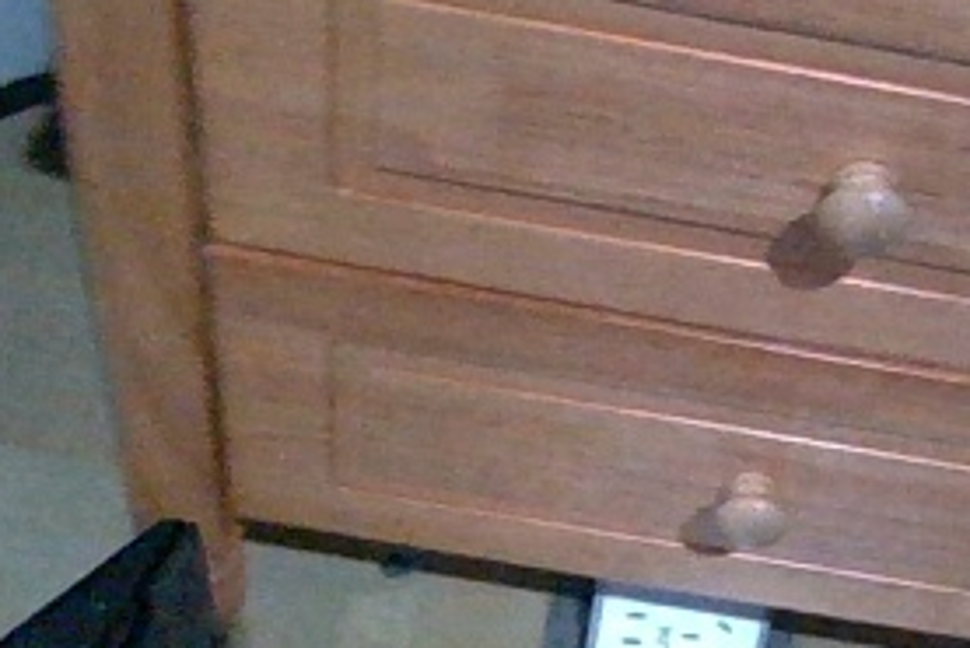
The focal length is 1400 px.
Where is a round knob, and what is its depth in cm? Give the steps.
Pixel: (859, 215)
Opposite edges: (831, 180), (896, 244)
Span in pixels = √((896 − 831)² + (244 − 180)²) = 91 px
Physical span ≈ 2.4 cm
Distance = focal length × physical span / span in pixels = 1400 × 2.4 / 91 = 36.9 cm
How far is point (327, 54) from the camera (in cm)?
36.7
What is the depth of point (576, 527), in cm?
51.2
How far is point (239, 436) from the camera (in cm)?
49.0
